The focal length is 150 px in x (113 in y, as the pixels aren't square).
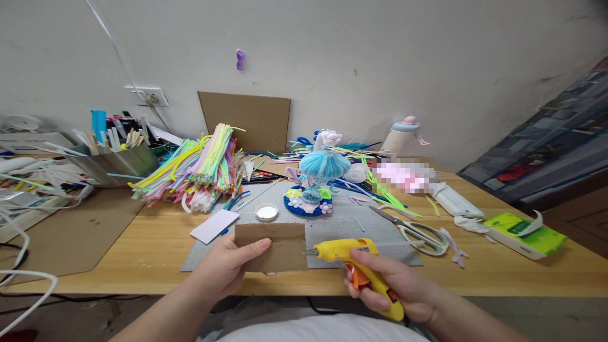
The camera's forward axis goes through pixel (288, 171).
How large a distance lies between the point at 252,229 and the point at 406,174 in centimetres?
61.5

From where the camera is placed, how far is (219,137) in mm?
488

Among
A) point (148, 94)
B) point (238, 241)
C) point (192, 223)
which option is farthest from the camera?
point (148, 94)

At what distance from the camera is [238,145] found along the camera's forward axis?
2.032 ft

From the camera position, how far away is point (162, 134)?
0.580 metres

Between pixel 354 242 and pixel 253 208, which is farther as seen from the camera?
pixel 253 208

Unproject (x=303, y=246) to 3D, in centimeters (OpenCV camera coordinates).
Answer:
(2.1, 13.9, 21.0)

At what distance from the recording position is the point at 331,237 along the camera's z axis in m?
0.331

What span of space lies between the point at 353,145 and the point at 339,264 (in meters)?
0.563

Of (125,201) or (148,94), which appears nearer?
(125,201)

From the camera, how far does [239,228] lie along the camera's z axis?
0.211 metres

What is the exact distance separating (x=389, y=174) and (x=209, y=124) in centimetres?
74.0

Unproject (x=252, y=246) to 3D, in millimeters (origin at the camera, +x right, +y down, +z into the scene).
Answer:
(-47, 133, 199)

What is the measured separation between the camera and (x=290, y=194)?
1.342 ft

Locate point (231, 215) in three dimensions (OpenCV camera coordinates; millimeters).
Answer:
(-139, 145, 371)

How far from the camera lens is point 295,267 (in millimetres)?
201

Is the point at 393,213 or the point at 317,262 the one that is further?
the point at 393,213

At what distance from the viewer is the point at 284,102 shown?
50.5cm

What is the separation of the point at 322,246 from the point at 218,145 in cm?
44.2

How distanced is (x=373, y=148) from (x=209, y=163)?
0.628 meters

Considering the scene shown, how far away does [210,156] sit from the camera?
427 mm

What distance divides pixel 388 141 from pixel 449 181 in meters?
0.297

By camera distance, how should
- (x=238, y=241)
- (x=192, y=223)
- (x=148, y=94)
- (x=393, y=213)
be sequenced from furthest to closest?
(x=148, y=94)
(x=393, y=213)
(x=192, y=223)
(x=238, y=241)
